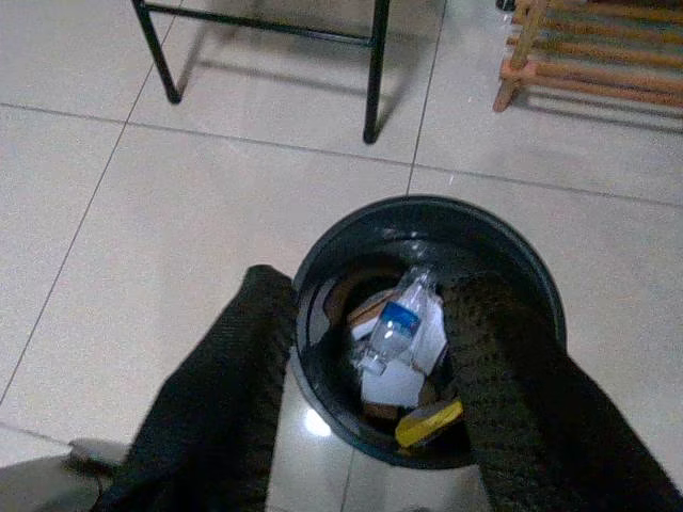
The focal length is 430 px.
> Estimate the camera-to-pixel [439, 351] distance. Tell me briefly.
Seen from the camera, pixel [439, 351] lies at a depth of 0.572 metres.
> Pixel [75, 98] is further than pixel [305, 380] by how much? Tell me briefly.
Seen from the camera, pixel [75, 98] lies further off than pixel [305, 380] by about 0.461 metres.
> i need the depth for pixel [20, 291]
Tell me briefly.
The distance from the camera to pixel [20, 291] is 0.740 metres.
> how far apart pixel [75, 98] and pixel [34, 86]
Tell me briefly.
A straight line from pixel [75, 98] to pixel [34, 86] would be 0.106 metres long.
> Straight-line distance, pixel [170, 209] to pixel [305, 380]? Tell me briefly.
The direct distance between pixel [170, 209] and pixel [305, 380] works out to 0.480 metres.
